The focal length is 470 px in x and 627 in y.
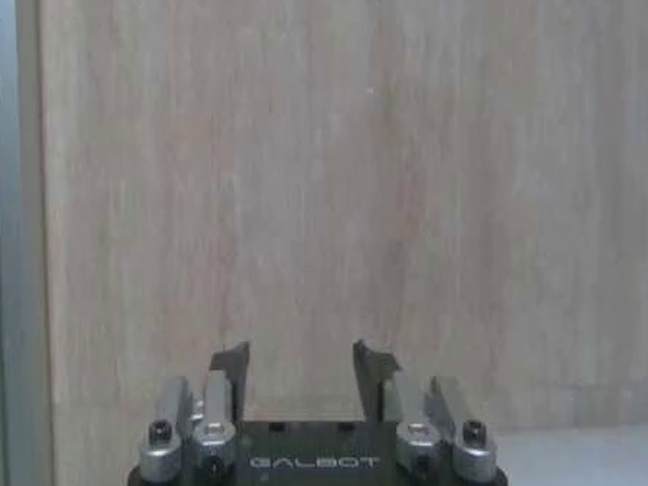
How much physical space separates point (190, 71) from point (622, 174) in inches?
19.11

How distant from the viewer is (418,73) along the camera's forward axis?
513 mm

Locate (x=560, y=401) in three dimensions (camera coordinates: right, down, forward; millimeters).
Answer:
(264, 133, 554)

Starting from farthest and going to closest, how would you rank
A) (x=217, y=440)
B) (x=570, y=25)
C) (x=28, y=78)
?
(x=570, y=25)
(x=28, y=78)
(x=217, y=440)

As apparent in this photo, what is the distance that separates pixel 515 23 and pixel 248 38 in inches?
11.46

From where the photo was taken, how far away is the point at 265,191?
1.648 feet

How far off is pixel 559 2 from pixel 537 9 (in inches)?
0.99

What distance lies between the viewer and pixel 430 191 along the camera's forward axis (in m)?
0.521

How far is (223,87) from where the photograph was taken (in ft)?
1.623

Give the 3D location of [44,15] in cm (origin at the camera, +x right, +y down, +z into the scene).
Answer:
(-30.1, -18.3, 47.4)

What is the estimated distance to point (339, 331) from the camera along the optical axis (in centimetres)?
51.9

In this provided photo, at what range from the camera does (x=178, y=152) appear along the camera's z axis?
0.494 meters

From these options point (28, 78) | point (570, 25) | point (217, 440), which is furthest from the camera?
point (570, 25)

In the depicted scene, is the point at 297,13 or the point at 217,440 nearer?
the point at 217,440

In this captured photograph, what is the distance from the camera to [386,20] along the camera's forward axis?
50.7 centimetres

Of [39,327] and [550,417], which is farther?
[550,417]

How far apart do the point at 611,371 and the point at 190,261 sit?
48.1 centimetres

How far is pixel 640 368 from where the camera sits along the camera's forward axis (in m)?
0.565

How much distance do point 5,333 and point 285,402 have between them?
11.88 inches

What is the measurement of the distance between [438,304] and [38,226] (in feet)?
1.447

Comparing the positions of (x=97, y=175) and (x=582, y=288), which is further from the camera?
(x=582, y=288)

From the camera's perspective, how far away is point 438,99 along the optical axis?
1.696 ft

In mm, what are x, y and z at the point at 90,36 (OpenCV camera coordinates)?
(-255, -168, 487)
